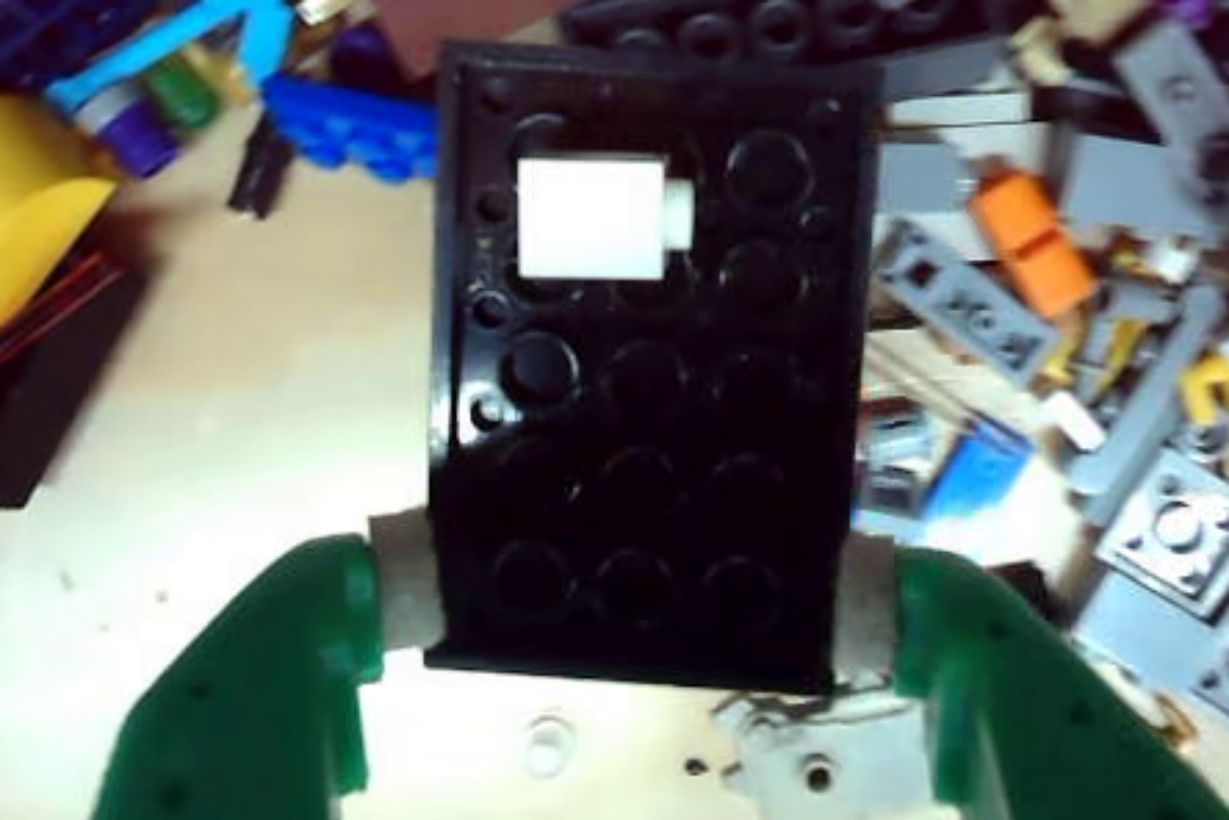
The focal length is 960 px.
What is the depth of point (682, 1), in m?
0.156
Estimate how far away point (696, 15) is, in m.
0.157
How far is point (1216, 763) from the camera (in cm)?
17.2
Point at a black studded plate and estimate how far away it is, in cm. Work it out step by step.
Position in the image: (638, 436)
Edges: (619, 676), (662, 60)
Span in pixels = sqrt((662 - 619)**2 + (676 - 60)**2) = 617 px
Real span ~ 7.6 cm
Distance from the camera = focal length * real span / span in pixels = 960 * 7.6 / 617 = 11.8 cm
